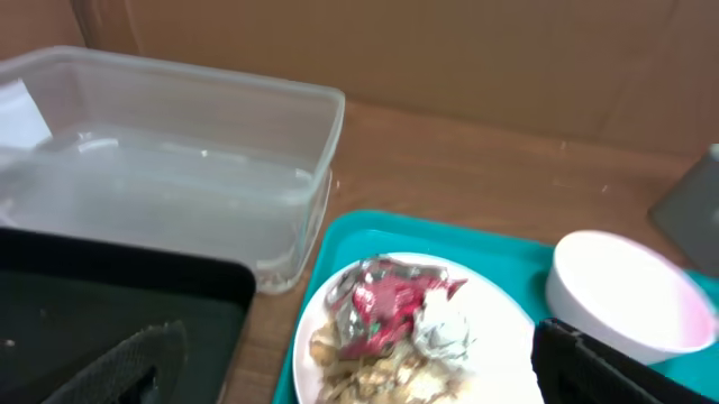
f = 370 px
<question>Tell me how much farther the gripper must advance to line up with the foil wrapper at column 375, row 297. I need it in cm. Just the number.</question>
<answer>10.3</answer>
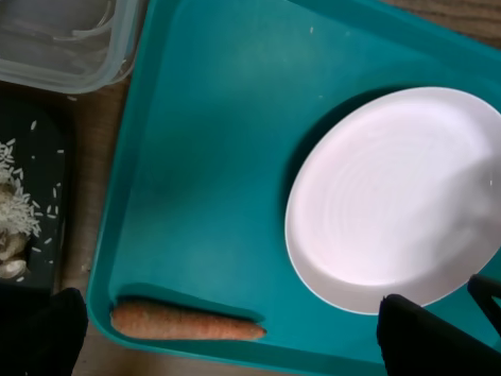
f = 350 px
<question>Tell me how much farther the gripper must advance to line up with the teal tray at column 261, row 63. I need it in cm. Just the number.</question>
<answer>17.2</answer>
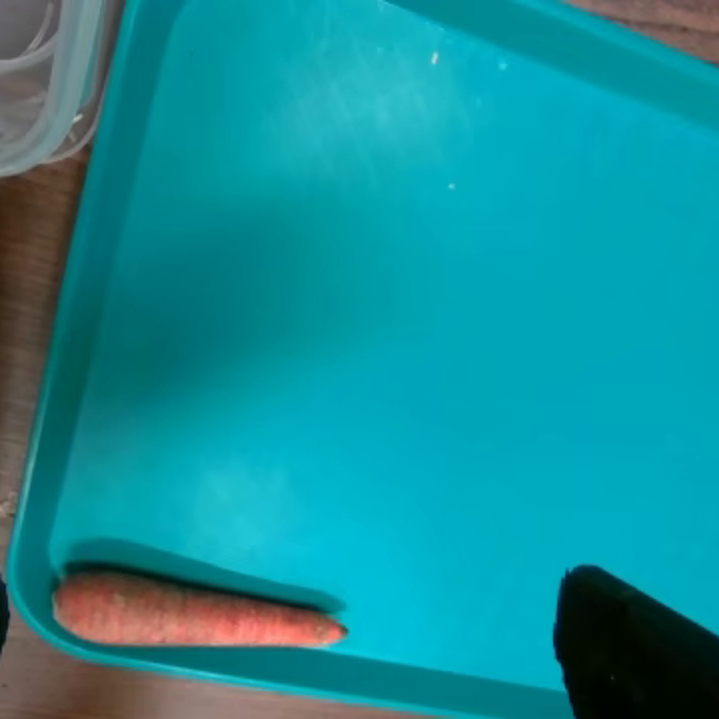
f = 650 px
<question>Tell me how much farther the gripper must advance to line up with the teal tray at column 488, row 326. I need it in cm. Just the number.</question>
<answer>17.1</answer>
